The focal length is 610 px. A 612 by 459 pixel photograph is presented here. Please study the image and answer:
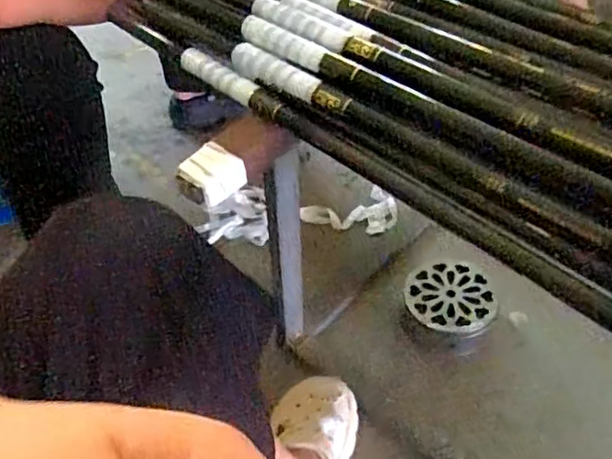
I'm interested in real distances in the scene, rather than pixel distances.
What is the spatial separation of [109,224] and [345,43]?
52.7 cm

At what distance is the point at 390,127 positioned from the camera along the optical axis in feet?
1.386

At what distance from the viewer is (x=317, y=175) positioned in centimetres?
110.9

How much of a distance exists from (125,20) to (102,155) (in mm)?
332

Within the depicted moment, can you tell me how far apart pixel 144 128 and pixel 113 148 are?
10.8 cm

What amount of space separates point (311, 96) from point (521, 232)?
174mm

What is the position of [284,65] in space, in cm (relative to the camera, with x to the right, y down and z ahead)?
(-1.6, -12.3, 45.9)

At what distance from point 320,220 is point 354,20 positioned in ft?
1.983

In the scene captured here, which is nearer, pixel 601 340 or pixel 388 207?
pixel 601 340

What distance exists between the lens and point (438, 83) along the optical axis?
43.4 cm

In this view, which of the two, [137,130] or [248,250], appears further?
[137,130]

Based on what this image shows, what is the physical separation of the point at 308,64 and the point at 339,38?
3.4 cm

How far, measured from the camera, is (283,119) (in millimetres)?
457

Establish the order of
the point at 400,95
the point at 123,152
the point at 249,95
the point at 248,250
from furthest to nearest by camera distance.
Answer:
the point at 123,152
the point at 248,250
the point at 249,95
the point at 400,95

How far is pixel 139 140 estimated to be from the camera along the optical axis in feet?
4.020

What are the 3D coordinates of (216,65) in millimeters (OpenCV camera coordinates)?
(-72, -133, 493)

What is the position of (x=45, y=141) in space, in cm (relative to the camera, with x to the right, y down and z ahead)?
(-35.6, -12.0, 82.1)

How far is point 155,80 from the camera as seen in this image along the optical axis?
139.6 centimetres

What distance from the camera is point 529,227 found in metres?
0.379

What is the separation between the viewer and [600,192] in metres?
0.370

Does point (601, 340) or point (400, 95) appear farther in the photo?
point (601, 340)

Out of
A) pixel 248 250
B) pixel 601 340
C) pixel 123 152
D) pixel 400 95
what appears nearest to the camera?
pixel 400 95

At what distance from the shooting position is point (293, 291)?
762 millimetres
